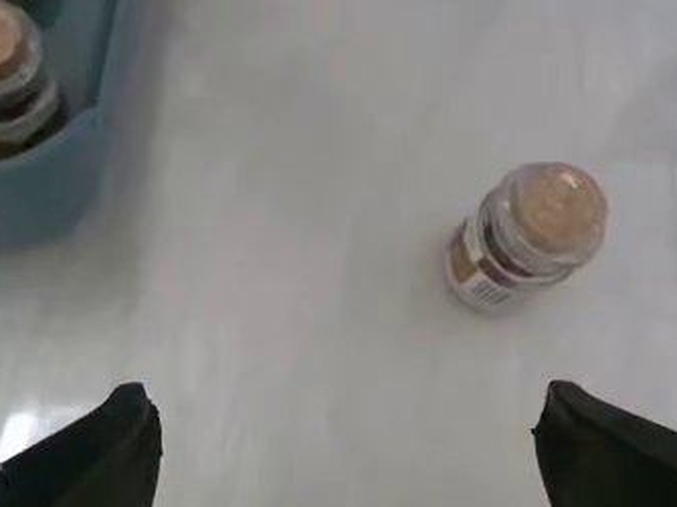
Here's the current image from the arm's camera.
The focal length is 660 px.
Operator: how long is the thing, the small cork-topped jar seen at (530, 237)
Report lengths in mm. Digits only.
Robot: 61
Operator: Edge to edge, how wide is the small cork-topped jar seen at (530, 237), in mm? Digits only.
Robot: 37
